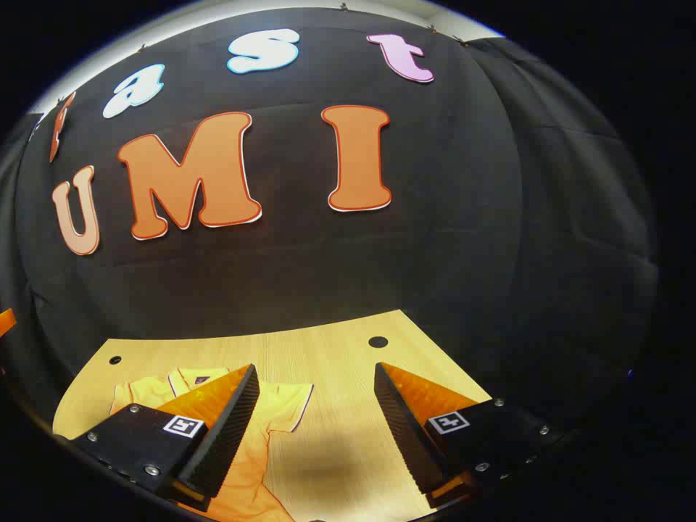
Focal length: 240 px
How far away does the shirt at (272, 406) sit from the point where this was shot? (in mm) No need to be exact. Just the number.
368
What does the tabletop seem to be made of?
Light wood or wood-effect board
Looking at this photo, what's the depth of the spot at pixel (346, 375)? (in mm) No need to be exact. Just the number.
470
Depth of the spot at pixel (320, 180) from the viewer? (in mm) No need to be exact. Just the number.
532
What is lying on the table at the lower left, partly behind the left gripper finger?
A yellow-orange shirt
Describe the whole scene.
A two-fingered gripper with orange and black fingers points toward a light wooden table, seen through a wide fisheye lens. A yellow-orange collared shirt lies on the left side of the table. Behind it hangs a dark cloth backdrop with large colourful letters, including an orange "UMI".
